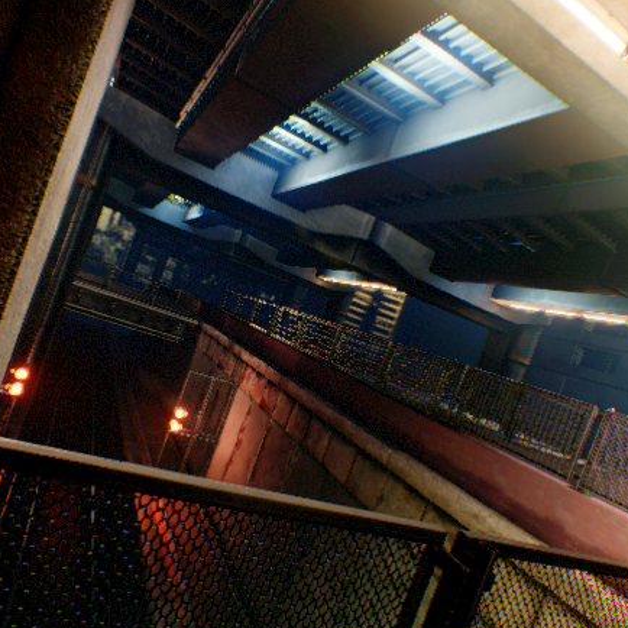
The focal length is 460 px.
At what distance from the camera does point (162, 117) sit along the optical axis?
21602 mm

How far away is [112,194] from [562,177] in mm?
40548

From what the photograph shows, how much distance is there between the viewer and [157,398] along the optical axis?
97.0ft

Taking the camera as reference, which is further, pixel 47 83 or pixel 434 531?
pixel 47 83

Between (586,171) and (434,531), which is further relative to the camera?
(586,171)

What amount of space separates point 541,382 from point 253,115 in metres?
39.5

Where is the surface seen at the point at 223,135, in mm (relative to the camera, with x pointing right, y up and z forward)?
(-3590, 6901, 17754)

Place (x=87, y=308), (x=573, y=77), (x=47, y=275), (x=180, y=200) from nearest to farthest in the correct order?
(x=573, y=77) → (x=47, y=275) → (x=87, y=308) → (x=180, y=200)

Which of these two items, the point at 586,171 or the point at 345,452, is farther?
the point at 586,171

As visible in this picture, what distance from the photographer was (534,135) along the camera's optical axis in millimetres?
11141

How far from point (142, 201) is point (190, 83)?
28175 mm

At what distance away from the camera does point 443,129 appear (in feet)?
43.2

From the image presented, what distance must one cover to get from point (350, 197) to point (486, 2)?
44.8ft

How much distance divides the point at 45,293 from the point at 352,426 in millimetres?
17185

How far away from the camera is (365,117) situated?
16.4m

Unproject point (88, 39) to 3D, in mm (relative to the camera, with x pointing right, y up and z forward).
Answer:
(-1309, 1582, 2574)

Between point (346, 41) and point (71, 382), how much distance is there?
29.0 meters

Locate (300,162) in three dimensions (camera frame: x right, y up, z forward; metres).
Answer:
(-0.79, 7.19, 22.25)

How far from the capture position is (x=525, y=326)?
3493 centimetres

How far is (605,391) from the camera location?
131ft

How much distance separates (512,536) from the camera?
706 centimetres

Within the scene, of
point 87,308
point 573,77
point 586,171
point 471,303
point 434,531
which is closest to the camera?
point 434,531

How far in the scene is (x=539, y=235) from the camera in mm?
22228
